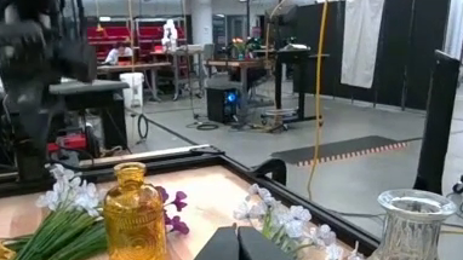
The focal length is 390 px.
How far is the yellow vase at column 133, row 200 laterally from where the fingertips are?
left 78mm
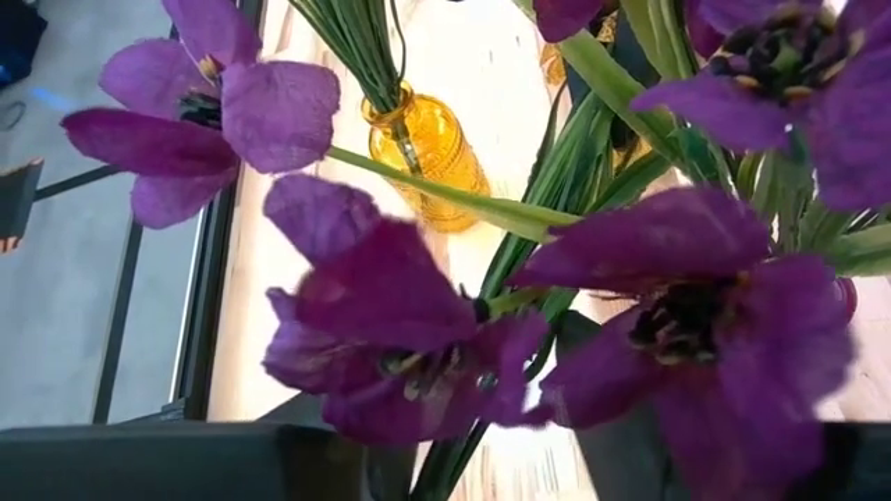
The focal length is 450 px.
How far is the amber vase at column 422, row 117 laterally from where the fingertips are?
left 28mm
